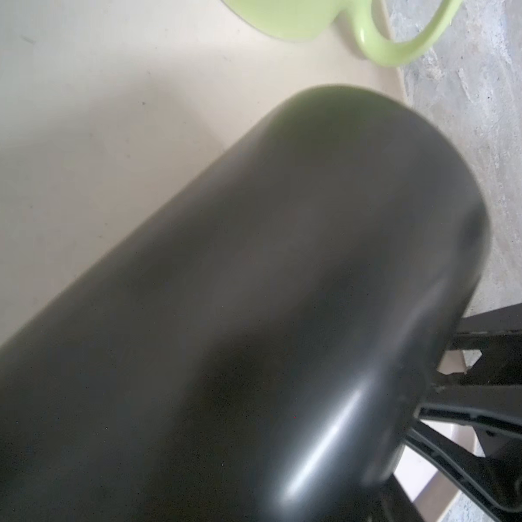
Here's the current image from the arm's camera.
In a mirror-image copy of the picture, is the green mug located at (283, 18) farther right than the handle located at (391, 53)? Answer: yes
If one person said the handle located at (391, 53) is left of the green mug located at (283, 18) and another said the green mug located at (283, 18) is left of the handle located at (391, 53), which claim would be wrong, the first claim or the second claim? Answer: the first claim
